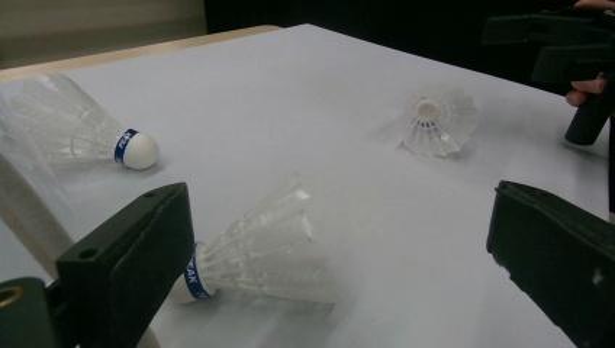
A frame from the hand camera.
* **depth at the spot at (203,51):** 44 cm.
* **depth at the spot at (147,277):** 6 cm.
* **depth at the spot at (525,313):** 16 cm.
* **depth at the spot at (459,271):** 18 cm.
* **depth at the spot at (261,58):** 44 cm.
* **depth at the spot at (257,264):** 13 cm.
